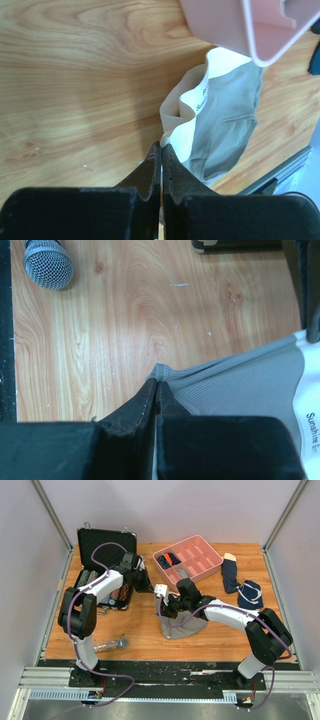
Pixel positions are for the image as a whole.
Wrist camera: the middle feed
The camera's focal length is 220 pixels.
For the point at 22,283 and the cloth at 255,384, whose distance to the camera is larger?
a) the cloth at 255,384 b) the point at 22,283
b)
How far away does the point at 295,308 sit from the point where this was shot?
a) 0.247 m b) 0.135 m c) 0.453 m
a)
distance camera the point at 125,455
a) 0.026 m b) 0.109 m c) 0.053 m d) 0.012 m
c)
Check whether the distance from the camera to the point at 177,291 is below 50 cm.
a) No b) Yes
b)
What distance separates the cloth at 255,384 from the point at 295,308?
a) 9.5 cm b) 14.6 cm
b)
